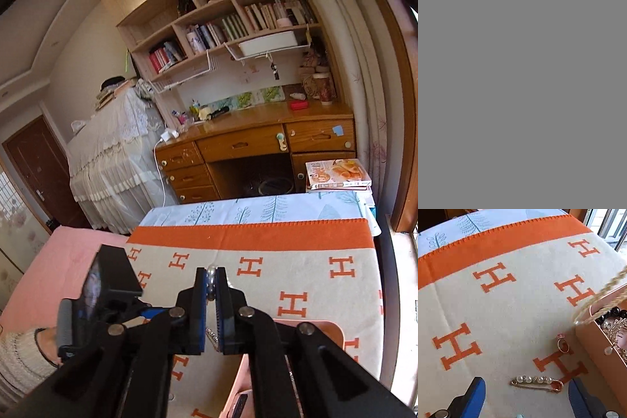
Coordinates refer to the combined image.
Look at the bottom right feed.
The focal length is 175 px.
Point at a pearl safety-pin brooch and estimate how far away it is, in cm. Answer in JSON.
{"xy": [536, 383], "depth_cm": 17.7}
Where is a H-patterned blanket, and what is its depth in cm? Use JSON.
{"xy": [458, 303], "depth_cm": 20.7}
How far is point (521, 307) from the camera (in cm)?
21.1
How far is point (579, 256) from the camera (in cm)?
26.0
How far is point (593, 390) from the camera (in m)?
0.178
